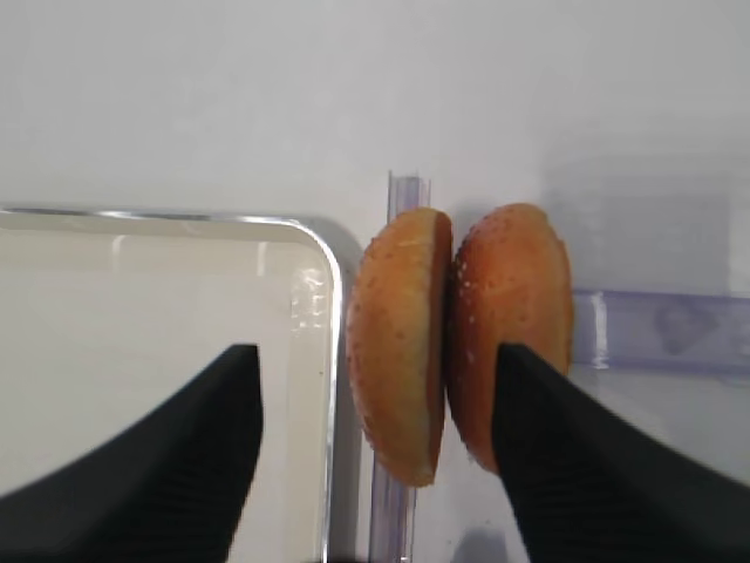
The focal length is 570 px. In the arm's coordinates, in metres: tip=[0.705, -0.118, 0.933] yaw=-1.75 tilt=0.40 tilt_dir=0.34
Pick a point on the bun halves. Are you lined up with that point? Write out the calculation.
Bun halves: at (463, 341)
Spot straight below the gripper: (401, 351)
Offset right in the image ~ 0.015 m
Offset up in the image ~ -0.001 m
Image right, in the arm's axes = (cos(yaw), sin(yaw)) = (cos(-1.75), sin(-1.75)) = (-0.178, -0.984)
Image up, in the arm's axes = (-sin(yaw), cos(yaw)) = (0.984, -0.178)
Move = offset right * image right + offset up * image up = 0.015 * (-0.178, -0.984) + (-0.001) * (0.984, -0.178) = (-0.004, -0.015) m
New position = tip + move = (0.705, -0.118) + (-0.004, -0.015) = (0.701, -0.133) m
Length of the move = sqrt((-0.004)**2 + (-0.015)**2) = 0.016 m
Lined up (within 0.02 m)? 0.016 < 0.02, so yes
